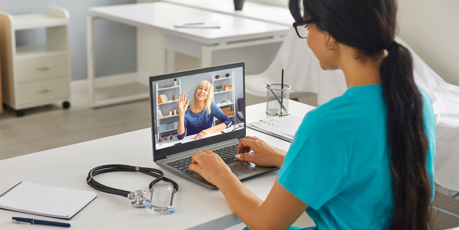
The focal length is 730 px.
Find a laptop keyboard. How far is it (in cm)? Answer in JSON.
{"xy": [220, 152], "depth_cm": 245.0}
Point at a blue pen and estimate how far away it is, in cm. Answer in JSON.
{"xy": [39, 222], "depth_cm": 199.8}
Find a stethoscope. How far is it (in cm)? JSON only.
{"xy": [135, 194], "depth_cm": 211.2}
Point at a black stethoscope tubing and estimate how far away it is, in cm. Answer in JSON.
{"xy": [124, 168], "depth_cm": 232.9}
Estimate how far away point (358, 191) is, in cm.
190.3
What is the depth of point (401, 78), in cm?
188.2
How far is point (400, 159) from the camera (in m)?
1.876
